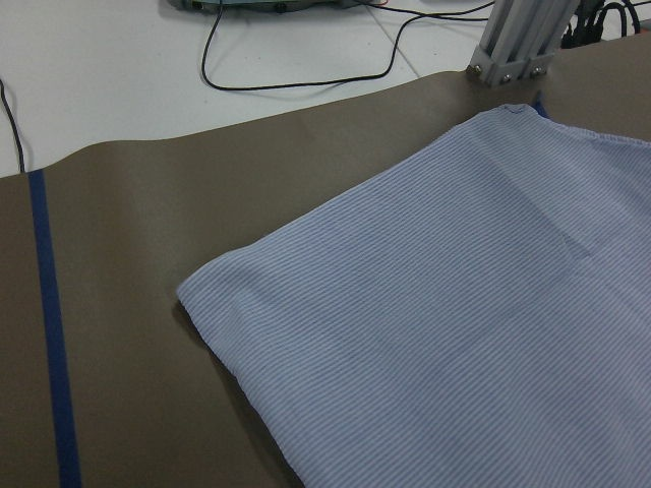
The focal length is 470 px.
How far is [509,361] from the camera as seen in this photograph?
0.936 ft

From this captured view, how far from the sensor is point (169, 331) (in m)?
0.283

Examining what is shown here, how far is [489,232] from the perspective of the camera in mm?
334

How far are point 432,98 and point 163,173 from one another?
0.758 feet

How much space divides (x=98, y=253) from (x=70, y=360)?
7.1 cm

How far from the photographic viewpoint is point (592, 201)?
0.354 m

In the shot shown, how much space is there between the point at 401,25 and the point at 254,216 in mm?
442

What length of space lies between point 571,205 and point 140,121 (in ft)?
1.411

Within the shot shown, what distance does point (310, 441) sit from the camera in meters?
0.252

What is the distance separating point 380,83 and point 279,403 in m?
0.434

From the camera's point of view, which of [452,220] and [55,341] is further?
[452,220]

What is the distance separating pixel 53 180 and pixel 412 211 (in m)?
0.257

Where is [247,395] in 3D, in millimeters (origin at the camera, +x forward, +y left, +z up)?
(265, 44, -84)

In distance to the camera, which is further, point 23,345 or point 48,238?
point 48,238

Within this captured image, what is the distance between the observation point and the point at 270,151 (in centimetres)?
36.5

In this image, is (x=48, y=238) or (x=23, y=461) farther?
(x=48, y=238)

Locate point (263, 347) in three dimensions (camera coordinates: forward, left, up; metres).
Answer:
(0.279, 0.037, -0.059)

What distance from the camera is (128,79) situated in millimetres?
548

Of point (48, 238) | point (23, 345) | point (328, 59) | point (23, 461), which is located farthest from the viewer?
point (328, 59)

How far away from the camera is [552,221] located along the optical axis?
0.344 metres

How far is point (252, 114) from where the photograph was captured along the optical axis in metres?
0.533

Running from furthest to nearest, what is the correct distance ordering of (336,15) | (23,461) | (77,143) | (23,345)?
1. (336,15)
2. (77,143)
3. (23,345)
4. (23,461)

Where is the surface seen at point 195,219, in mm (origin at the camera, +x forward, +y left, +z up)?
(327, 90, 19)
